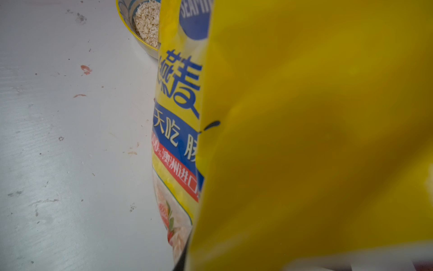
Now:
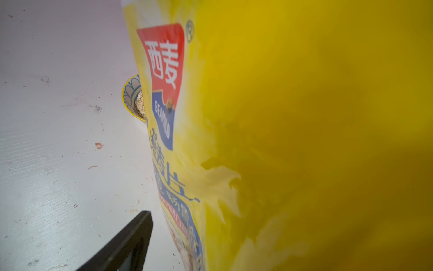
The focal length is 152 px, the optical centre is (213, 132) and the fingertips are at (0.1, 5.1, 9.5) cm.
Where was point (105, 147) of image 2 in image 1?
[94, 73]
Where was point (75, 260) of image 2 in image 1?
[67, 197]
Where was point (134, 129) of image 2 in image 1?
[132, 56]
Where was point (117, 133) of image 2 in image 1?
[110, 57]
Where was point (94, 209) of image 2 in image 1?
[85, 145]
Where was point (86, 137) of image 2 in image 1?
[68, 55]
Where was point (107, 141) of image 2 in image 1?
[96, 65]
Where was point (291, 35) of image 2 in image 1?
out of view
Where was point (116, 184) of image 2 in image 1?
[111, 121]
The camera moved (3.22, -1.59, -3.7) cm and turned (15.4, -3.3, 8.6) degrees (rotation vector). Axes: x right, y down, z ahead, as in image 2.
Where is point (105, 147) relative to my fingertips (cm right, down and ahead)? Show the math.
Same point in image 1: (94, 73)
Lens distortion: small, but non-square pixels can throw off triangulation
Depth by eye ≈ 25.2 cm
Right of the camera ≈ -18.0 cm
Down from the camera ≈ 2.2 cm
Offset = (right, down, depth) - fingertips = (-18.0, 2.2, 25.2) - (0.1, 5.1, 9.5) = (-18.1, -2.9, 15.7) cm
Would the fingertips close on that exact spot? no
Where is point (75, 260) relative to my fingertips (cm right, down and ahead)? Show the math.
Same point in image 1: (67, 197)
Lens distortion: small, but non-square pixels can throw off triangulation
Depth by eye ≈ 17.8 cm
Right of the camera ≈ -16.2 cm
Down from the camera ≈ 14.0 cm
Offset = (right, down, depth) - fingertips = (-16.2, 14.0, 17.8) - (0.1, 5.1, 9.5) = (-16.3, 8.9, 8.3) cm
Would the fingertips close on that exact spot? no
